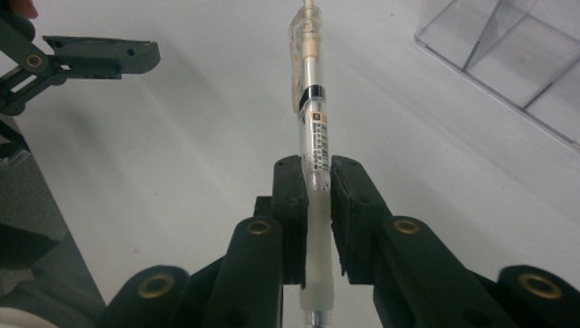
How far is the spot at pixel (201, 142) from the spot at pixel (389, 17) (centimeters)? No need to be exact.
17 cm
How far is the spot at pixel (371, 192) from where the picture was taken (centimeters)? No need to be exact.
8 cm
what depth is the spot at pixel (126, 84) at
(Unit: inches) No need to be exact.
10 in
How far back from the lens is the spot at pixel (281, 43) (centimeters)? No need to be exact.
23 cm
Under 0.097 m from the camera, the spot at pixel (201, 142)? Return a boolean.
False
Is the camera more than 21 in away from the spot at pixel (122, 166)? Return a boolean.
False
